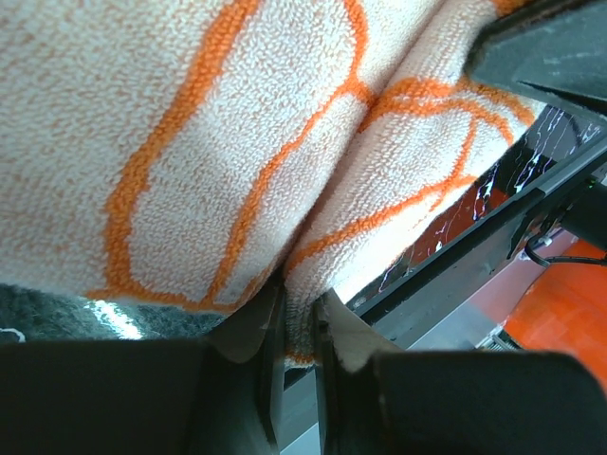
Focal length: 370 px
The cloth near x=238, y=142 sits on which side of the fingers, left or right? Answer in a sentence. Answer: Measured against the claw, the cloth near x=238, y=142 lies left.
